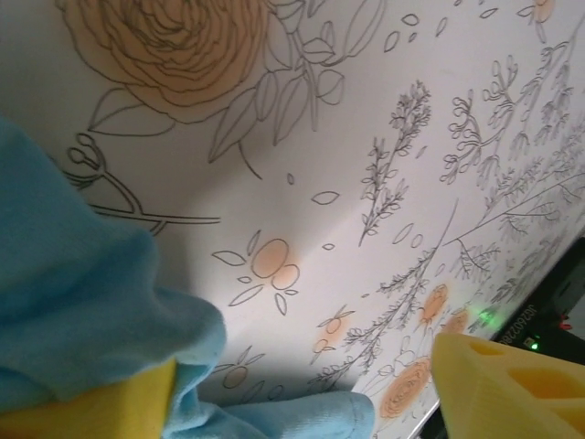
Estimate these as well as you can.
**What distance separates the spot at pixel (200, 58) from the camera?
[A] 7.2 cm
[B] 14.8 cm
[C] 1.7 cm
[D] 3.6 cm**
[A]

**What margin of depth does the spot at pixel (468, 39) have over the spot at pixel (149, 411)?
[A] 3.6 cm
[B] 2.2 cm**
[A]

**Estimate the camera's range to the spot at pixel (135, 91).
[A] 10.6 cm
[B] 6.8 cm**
[B]

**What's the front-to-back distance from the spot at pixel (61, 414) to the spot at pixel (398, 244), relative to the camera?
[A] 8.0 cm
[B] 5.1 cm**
[A]

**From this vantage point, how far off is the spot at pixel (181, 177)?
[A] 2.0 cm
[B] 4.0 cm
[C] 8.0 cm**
[C]

